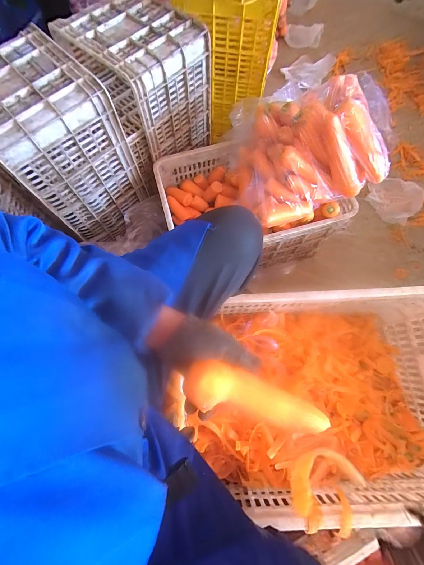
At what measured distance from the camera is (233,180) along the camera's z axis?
76.4cm

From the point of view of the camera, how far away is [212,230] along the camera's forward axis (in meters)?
0.39

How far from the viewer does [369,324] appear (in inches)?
29.92

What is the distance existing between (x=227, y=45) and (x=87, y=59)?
42.2 cm

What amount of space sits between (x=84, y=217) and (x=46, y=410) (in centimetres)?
68.5

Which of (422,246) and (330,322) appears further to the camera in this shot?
(422,246)

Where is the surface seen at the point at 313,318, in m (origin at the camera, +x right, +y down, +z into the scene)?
(0.283, 0.098, 0.709)

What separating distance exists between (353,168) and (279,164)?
0.536 ft

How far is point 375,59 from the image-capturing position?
1250 millimetres

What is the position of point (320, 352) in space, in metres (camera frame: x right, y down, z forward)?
(0.279, 0.180, 0.658)

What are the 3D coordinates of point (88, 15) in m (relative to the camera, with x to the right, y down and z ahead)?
(-0.329, -0.709, 0.630)

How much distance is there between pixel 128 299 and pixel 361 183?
594 mm

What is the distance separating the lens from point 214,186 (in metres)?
0.77

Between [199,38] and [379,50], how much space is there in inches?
48.88

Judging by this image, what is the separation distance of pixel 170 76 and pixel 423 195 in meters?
1.05

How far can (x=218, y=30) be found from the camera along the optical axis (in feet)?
2.26

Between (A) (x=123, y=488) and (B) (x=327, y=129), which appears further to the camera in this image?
(B) (x=327, y=129)

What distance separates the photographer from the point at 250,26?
2.193 feet

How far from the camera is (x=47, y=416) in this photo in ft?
0.56

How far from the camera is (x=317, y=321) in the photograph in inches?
27.81

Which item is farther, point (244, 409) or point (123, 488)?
point (244, 409)

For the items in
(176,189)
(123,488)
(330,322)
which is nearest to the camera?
(123,488)

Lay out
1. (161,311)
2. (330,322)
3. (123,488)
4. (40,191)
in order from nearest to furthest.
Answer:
(123,488) < (161,311) < (40,191) < (330,322)
